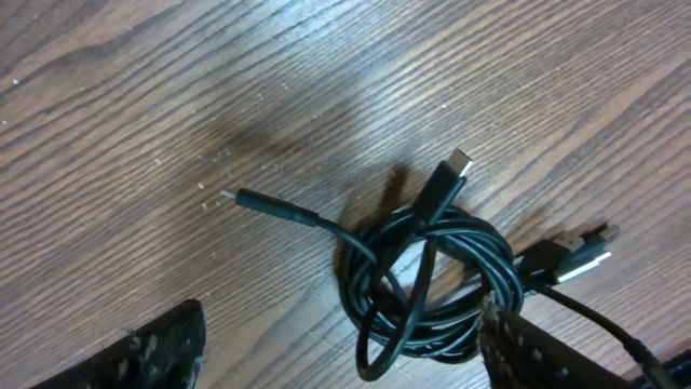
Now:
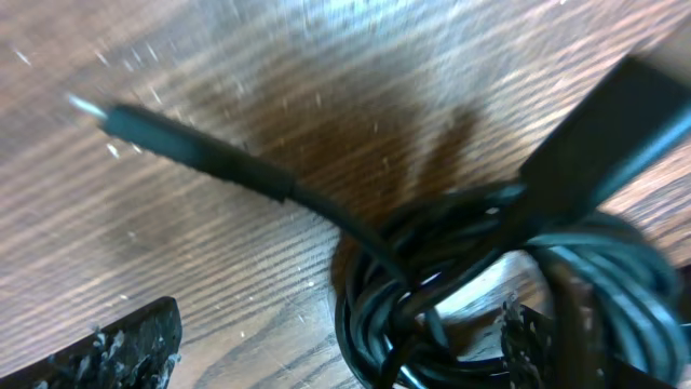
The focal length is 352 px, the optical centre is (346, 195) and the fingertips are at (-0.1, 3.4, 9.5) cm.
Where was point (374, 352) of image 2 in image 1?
[362, 306]
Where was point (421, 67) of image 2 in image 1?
[373, 146]
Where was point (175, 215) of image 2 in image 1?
[239, 240]
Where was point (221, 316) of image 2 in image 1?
[268, 300]
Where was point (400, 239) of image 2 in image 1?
[371, 241]
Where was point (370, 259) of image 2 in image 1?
[356, 254]
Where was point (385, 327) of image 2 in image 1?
[368, 290]
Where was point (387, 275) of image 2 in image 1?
[365, 260]
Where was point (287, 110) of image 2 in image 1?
[303, 175]
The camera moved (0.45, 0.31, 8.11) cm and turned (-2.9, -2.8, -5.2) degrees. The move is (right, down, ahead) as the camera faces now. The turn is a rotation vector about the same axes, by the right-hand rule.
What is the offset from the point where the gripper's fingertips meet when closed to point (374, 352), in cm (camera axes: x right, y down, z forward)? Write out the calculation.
Same point in image 1: (362, 306)
Lens distortion: small
Corrected for the turn = (362, 306) rotated by (2.9, 2.8, 5.2) degrees = (370, 289)
Shift in y = 289 - 352 = -63 px
Pixels from centre = 289 - 195 = 94 px
Depth = (focal length · move down - pixels from centre · move ahead) / shift = (352 · 0.31 - 94 · 8.11) / (-63) = (109.12 - 762.34) / (-63) = -653.22 / (-63) = 10.4 cm
Right of the camera = (x - centre x) · depth / focal length = (374 - 346) · 10.4 / 352 = 0.8 cm
Down from the camera = (y - centre y) · depth / focal length = (352 - 195) · 10.4 / 352 = 4.6 cm
From the fingertips = (right, down, depth) - fingertips = (0.8, 4.6, 10.4) - (-0.1, 3.4, 9.5) = (0.9, 1.2, 0.9) cm
If I closed now, would that point be between the fingertips? maybe
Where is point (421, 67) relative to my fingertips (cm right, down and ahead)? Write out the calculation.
Same point in image 1: (373, 146)
Lens distortion: small
Corrected for the turn = (373, 146) rotated by (2.9, 2.8, 5.2) degrees = (396, 131)
Shift in y = 131 - 67 = 64 px
Pixels from centre = 131 - 195 = -64 px
Depth = (focal length · move down - pixels from centre · move ahead) / shift = (352 · 0.31 - (-64) · 8.11) / 64 = (109.12 - (-519.04)) / 64 = 628.16 / 64 = 9.8 cm
Right of the camera = (x - centre x) · depth / focal length = (421 - 346) · 9.8 / 352 = 2.1 cm
Down from the camera = (y - centre y) · depth / focal length = (67 - 195) · 9.8 / 352 = -3.6 cm
From the fingertips = (right, down, depth) - fingertips = (2.1, -3.6, 9.8) - (-0.1, 3.4, 9.5) = (2.2, -7.0, 0.3) cm
If I closed now, would that point be between the fingertips? no
